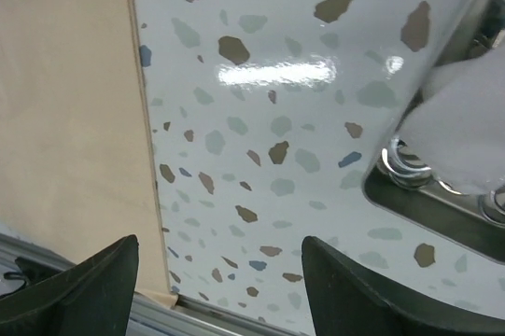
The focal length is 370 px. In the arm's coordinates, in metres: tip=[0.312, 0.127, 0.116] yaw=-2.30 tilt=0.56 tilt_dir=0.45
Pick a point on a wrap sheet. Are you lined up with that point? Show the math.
Wrap sheet: at (32, 124)
Spot straight below the gripper: (310, 133)
Error right in the picture ≈ -0.285 m
Error up in the picture ≈ -0.065 m (measured in the arm's xy plane; from this camera angle, the point appears above the landing spot)
Picture right, in the arm's axes = (cos(yaw), sin(yaw)) = (cos(-2.30), sin(-2.30)) = (-0.666, -0.746)
Picture up, in the arm's axes = (-sin(yaw), cos(yaw)) = (0.746, -0.666)
Move = error right × picture right + error up × picture up = -0.285 × (-0.666, -0.746) + (-0.065) × (0.746, -0.666) = (0.141, 0.256) m
Target = tip + move = (0.312, 0.127) + (0.141, 0.256) = (0.453, 0.383) m
Length of the move = √(0.141² + 0.256²) = 0.292 m
Lined up (within 0.02 m)? 0.292 ≥ 0.02, so no
